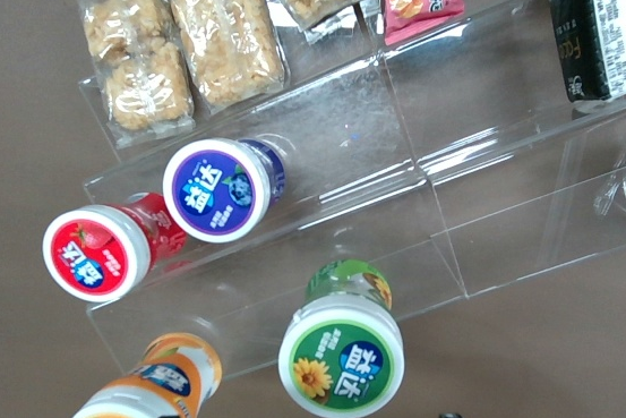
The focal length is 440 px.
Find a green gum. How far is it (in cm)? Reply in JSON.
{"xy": [343, 349], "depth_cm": 18.7}
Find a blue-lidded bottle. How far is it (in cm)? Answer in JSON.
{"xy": [220, 187], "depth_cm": 23.0}
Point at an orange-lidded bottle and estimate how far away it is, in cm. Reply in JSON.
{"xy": [134, 417], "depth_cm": 20.2}
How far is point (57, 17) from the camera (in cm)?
36.8
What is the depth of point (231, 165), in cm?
22.7
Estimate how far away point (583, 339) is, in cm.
42.4
